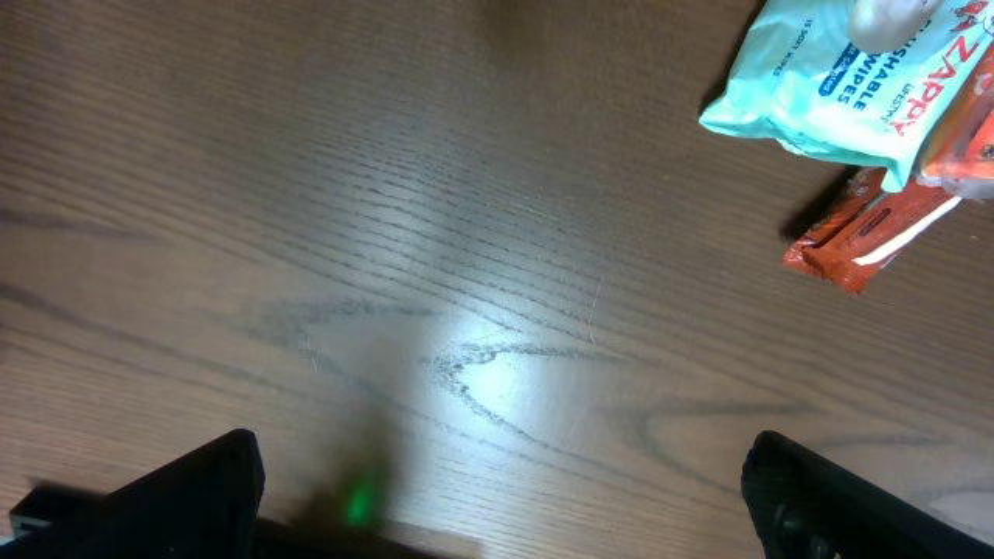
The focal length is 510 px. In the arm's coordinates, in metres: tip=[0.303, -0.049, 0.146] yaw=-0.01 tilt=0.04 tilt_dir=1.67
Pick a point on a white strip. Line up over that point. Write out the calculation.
White strip: pixel (903, 239)
Where the gripper would land: (503, 215)
Offset right in the picture ≈ 0.174 m
Offset up in the picture ≈ 0.000 m
Picture right, in the arm's axes = (cos(yaw), sin(yaw)) = (cos(-0.01), sin(-0.01)) = (1.000, -0.010)
Picture up, in the arm's axes = (-sin(yaw), cos(yaw)) = (0.010, 1.000)
Move = offset right · picture right + offset up · picture up = 0.174 · (1.000, -0.010) + 0.000 · (0.010, 1.000) = (0.174, -0.002) m
New position = tip + move = (0.303, -0.049) + (0.174, -0.002) = (0.477, -0.051) m
Length of the move = √(0.174² + (-0.002)²) = 0.174 m
Lined up before moving (within 0.02 m)? 0.174 ≥ 0.02, so no
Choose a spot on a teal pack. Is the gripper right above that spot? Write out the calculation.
Teal pack: pixel (847, 103)
Where the gripper would land: (503, 215)
Offset right in the picture ≈ 0.126 m
Offset up in the picture ≈ 0.056 m
Picture right, in the arm's axes = (cos(yaw), sin(yaw)) = (cos(-0.01), sin(-0.01)) = (1.000, -0.010)
Picture up, in the arm's axes = (-sin(yaw), cos(yaw)) = (0.010, 1.000)
Move = offset right · picture right + offset up · picture up = 0.126 · (1.000, -0.010) + 0.056 · (0.010, 1.000) = (0.127, 0.055) m
New position = tip + move = (0.303, -0.049) + (0.127, 0.055) = (0.430, 0.006) m
Length of the move = √(0.127² + 0.055²) = 0.138 m
Lined up (within 0.02 m)? 0.138 ≥ 0.02, so no
